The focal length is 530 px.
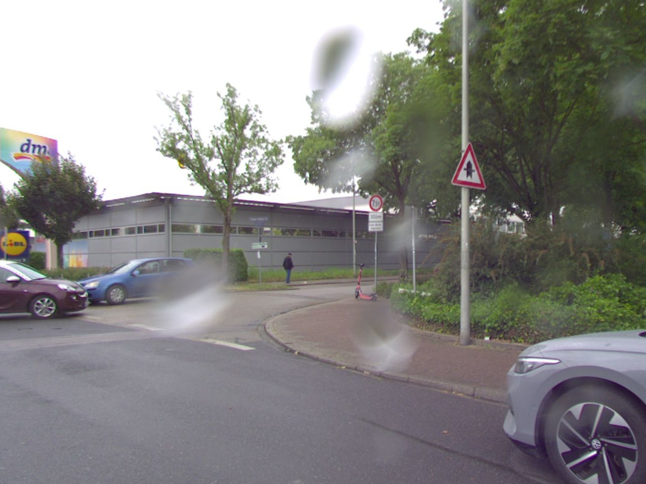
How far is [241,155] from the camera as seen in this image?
27.2m

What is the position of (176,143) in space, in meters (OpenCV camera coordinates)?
(-6.34, -4.20, 24.24)

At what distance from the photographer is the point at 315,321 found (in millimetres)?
13001

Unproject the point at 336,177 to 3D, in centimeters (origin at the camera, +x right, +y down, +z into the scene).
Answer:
(52, -230, 1945)

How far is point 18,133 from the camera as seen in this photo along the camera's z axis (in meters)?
31.5

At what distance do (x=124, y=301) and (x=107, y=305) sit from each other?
49cm

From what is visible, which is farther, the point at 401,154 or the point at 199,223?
the point at 199,223

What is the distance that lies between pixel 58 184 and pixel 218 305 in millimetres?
15556

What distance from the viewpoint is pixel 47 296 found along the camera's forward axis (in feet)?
45.9

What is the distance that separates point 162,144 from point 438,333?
1913 centimetres

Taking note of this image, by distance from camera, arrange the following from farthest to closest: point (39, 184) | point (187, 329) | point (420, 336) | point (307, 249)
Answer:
point (307, 249) > point (39, 184) > point (187, 329) > point (420, 336)

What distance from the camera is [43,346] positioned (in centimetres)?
990

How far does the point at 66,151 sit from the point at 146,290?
48.6ft

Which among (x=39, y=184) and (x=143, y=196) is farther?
(x=143, y=196)

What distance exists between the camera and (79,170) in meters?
29.4

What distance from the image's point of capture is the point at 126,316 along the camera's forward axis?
585 inches

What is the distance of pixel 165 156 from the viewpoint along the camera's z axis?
24.4 m

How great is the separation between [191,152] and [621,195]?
17.8 m

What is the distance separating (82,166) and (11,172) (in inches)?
228

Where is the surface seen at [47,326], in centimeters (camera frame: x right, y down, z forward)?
(-614, 185, 1274)

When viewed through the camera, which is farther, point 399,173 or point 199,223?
point 199,223

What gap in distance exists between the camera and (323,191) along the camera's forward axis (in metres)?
19.8

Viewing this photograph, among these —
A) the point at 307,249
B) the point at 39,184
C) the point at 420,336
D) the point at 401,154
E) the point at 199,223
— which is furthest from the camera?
the point at 307,249
